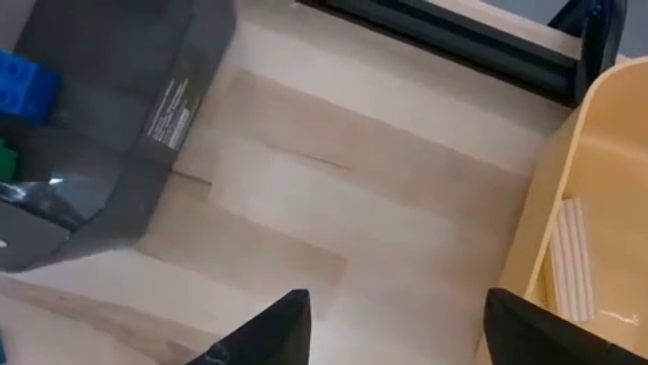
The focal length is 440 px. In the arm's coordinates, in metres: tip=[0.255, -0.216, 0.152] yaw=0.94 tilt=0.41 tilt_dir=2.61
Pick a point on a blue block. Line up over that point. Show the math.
Blue block: pixel (14, 86)
Going straight down, the gripper lands at: (396, 281)
Offset right in the image ≈ -0.222 m
Offset up in the image ≈ 0.114 m
Image right, in the arm's axes = (cos(yaw), sin(yaw)) = (cos(0.94), sin(0.94)) = (0.590, 0.808)
Image up, in the arm's axes = (-sin(yaw), cos(yaw)) = (-0.808, 0.590)
Move = offset right · image right + offset up · image up = -0.222 · (0.590, 0.808) + 0.114 · (-0.808, 0.590) = (-0.223, -0.112) m
New position = tip + move = (0.255, -0.216) + (-0.223, -0.112) = (0.032, -0.328) m
Distance to move = √((-0.223)² + (-0.112)²) = 0.250 m
Lined up before moving (within 0.02 m)? 0.250 ≥ 0.02, so no
